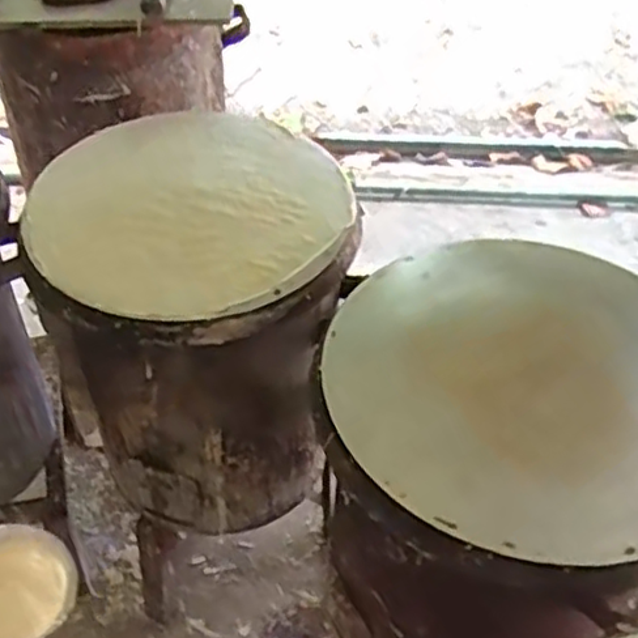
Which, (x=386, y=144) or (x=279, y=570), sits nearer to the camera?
(x=279, y=570)

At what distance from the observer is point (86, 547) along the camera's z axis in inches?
61.35

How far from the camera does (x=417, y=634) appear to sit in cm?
90.1

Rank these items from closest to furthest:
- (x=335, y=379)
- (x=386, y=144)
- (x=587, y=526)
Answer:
(x=587, y=526) < (x=335, y=379) < (x=386, y=144)

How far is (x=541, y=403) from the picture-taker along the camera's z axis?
0.78 m

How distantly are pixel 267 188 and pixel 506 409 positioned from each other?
41.0cm

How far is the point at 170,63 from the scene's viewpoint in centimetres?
118.7

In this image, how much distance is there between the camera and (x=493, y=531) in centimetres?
67.1

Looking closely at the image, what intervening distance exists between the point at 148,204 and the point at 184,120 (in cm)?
21.7

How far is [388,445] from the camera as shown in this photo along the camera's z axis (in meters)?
0.74

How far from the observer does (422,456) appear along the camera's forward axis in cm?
73.0

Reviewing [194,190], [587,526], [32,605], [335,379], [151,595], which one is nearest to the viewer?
[32,605]

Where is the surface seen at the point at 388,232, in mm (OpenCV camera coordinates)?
(172, -216, 2076)

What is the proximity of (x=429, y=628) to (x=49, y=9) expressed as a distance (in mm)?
980

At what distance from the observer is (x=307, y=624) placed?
1.43 meters

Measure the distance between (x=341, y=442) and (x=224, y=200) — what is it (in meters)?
0.36

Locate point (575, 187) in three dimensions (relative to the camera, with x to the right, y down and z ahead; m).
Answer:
(0.753, -0.382, 2.508)

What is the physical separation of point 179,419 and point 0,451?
37.1 cm

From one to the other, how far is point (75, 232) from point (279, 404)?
1.116 feet

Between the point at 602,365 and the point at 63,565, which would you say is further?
the point at 602,365

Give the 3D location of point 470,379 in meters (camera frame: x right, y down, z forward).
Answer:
(0.146, 0.060, 0.796)

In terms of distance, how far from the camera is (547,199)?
7.978 feet

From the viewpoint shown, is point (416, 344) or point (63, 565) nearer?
point (63, 565)
